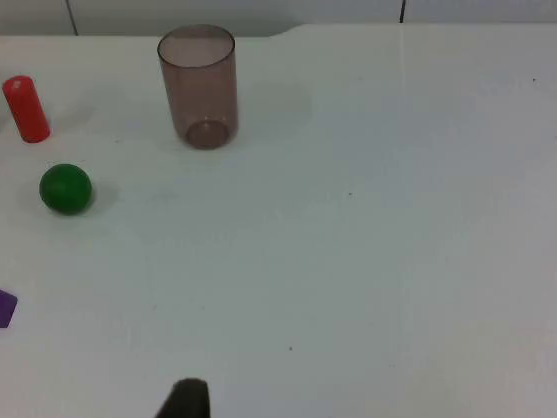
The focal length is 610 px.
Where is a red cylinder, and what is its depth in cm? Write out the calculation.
Pixel: (20, 94)
Edge pixels: (14, 77), (37, 141)
Size in the image = √((37 - 14)² + (141 - 77)²) = 68 px
True size ≈ 6.7 cm
Distance from the camera = focal length · true size / size in the image = 610 · 6.7 / 68 = 60.1 cm
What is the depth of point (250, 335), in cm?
45.6
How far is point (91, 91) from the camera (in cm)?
68.6
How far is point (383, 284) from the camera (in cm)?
47.9
